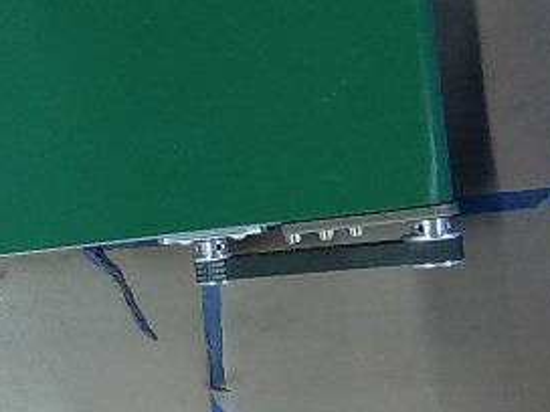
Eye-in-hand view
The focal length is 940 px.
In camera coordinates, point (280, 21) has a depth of 42.6 centimeters.
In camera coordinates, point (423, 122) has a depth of 43.1 centimeters.
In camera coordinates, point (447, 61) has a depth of 50.2 centimeters.
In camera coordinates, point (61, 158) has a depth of 42.0 centimeters.
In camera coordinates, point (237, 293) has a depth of 49.8 centimeters.
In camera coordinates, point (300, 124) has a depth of 42.7 centimeters.
